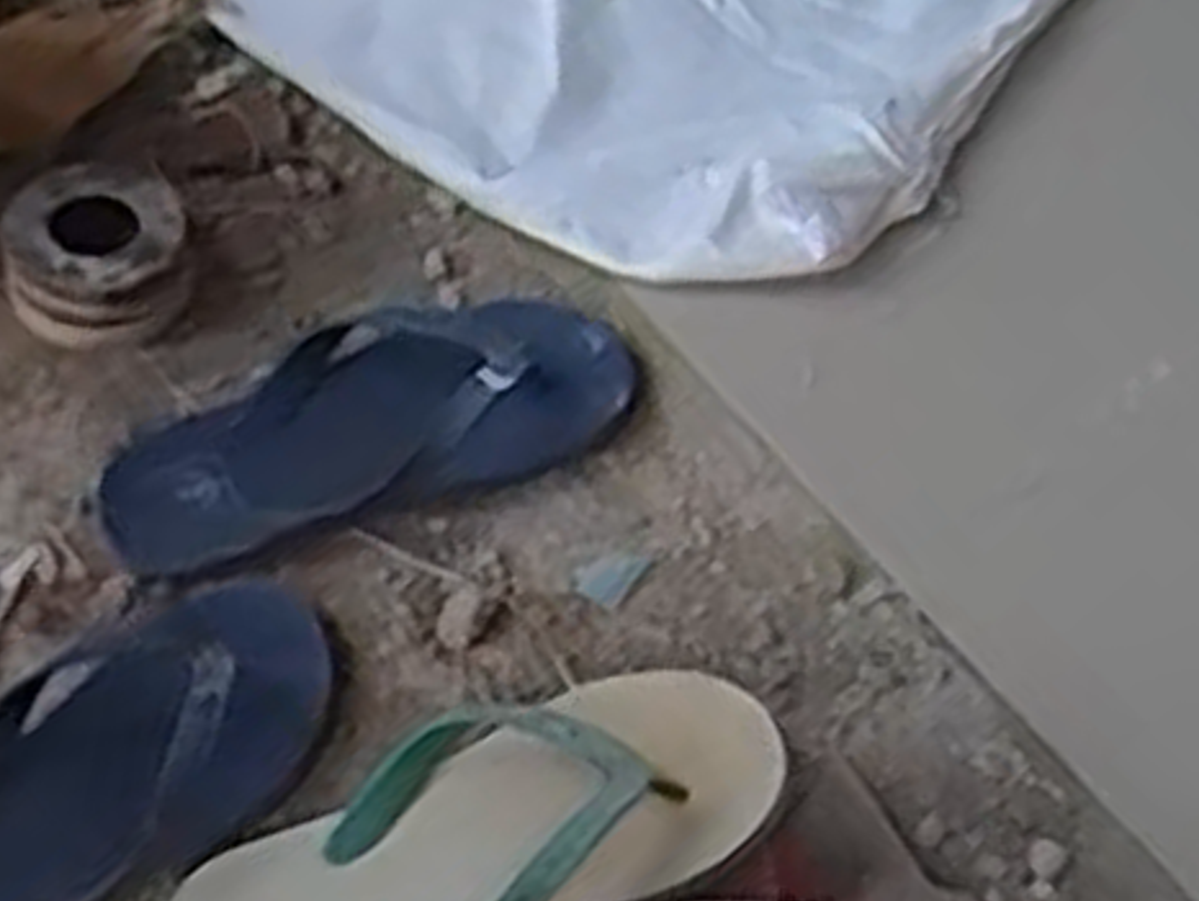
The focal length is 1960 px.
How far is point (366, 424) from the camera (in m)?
0.92
